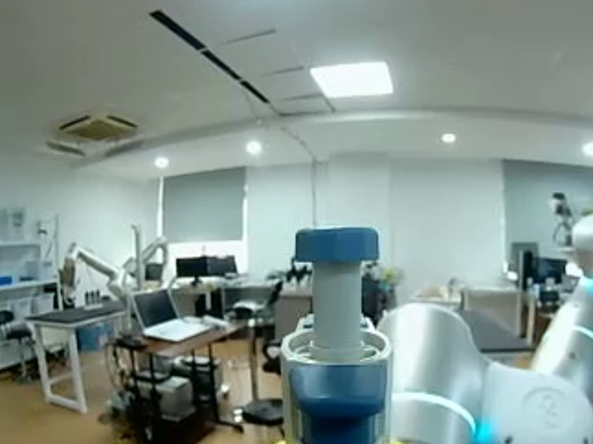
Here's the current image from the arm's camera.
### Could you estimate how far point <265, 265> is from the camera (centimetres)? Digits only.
571.6

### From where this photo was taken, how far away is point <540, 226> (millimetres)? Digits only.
4668

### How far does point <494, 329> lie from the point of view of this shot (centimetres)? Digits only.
194.5

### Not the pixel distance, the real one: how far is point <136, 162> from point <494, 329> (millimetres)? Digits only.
4898

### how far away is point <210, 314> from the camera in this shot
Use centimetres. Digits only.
539.1

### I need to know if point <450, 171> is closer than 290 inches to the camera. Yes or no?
Yes.

